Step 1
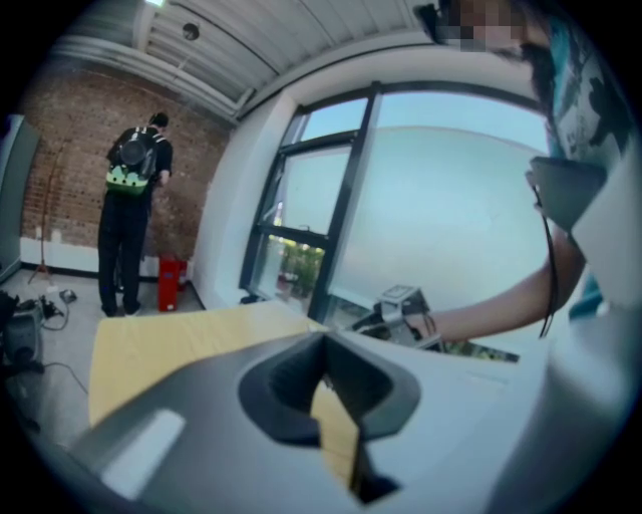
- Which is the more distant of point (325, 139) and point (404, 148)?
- point (325, 139)
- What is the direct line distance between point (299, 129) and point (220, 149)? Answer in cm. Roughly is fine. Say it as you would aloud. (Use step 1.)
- one hundred thirty-six centimetres
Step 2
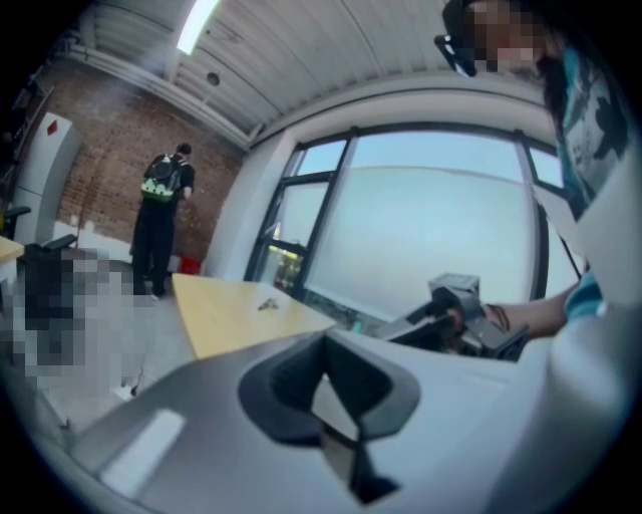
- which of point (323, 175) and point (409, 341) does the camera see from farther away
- point (323, 175)
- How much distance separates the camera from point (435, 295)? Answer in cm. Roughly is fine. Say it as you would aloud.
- eighteen centimetres
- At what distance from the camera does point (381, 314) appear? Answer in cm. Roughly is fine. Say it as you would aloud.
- one hundred four centimetres
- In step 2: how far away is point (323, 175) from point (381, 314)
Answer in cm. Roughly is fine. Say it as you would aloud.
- one hundred forty-nine centimetres
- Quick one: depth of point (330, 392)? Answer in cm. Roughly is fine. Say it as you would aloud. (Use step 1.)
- twenty-six centimetres
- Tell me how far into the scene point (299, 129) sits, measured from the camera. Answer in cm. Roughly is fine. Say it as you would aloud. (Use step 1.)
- one hundred forty-nine centimetres
